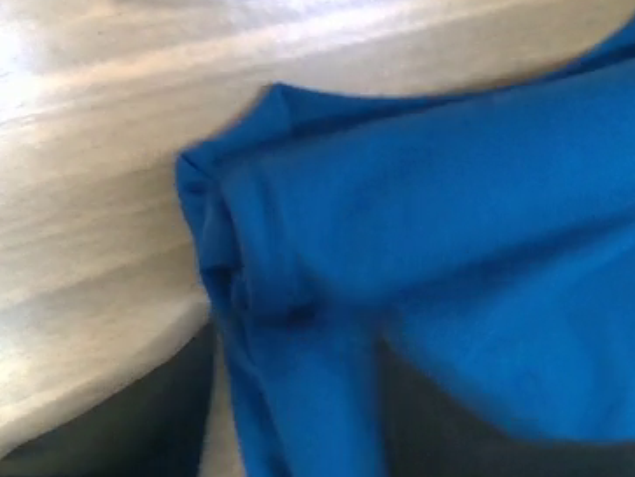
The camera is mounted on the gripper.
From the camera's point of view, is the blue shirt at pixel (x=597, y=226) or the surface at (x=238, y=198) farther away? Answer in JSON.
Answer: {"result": "blue shirt at pixel (x=597, y=226)"}
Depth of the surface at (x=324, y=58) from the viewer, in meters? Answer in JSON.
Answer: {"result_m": 0.185}
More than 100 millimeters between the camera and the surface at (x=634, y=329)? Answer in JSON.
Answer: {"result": true}
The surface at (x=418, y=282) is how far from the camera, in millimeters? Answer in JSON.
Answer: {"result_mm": 180}
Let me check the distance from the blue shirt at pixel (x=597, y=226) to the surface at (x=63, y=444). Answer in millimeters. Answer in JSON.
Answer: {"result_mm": 160}
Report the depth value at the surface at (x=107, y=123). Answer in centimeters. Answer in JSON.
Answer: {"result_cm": 17.3}
